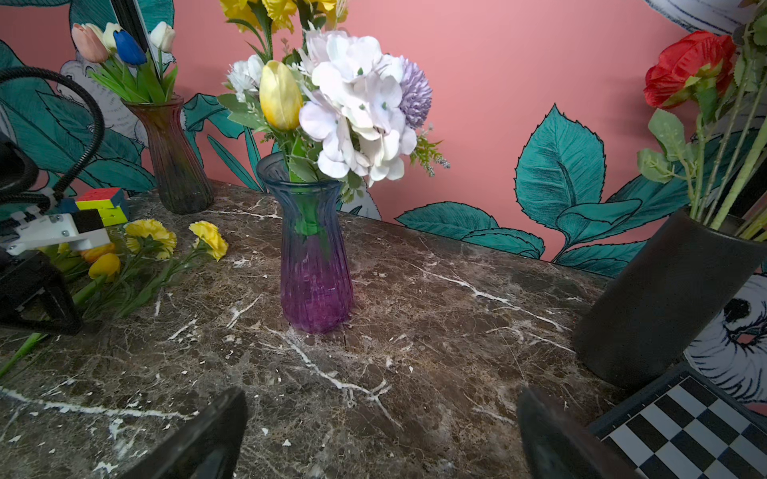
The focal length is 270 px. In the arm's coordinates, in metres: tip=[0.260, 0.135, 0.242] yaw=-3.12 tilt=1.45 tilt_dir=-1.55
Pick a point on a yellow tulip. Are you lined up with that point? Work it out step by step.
Yellow tulip: at (281, 96)
Where the gripper would land if lowered vertically: below the image
Gap right in the image ~ -0.080 m
Gap up in the image ~ 0.174 m
Image right, in the arm's axes = (cos(yaw), sin(yaw)) = (cos(-3.12), sin(-3.12)) = (-1.000, -0.022)
Image up, in the arm's axes = (-sin(yaw), cos(yaw)) = (0.022, -1.000)
Move = gap right * image right + gap up * image up = -0.080 * (-1.000, -0.022) + 0.174 * (0.022, -1.000) = (0.084, -0.172) m
Target = tip + move = (0.260, 0.135) + (0.084, -0.172) = (0.344, -0.037) m
Length of the move = sqrt(0.084**2 + (-0.172)**2) = 0.191 m
Lined up (within 0.02 m)? 0.191 >= 0.02, so no
